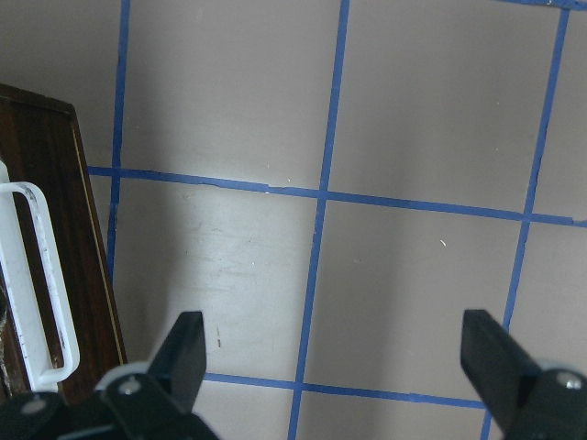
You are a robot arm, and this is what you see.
TCP delta to the handle at (43, 376) = left 22.0 cm, then down 12.3 cm, then forward 15.5 cm
